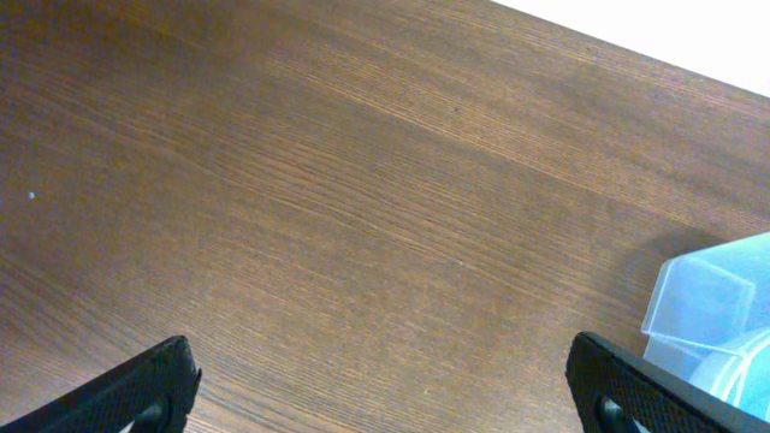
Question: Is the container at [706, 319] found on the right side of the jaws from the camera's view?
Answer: Yes.

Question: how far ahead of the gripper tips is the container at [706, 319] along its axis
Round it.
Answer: Estimated 0.17 m.

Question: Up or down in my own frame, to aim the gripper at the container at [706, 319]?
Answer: Shift down.

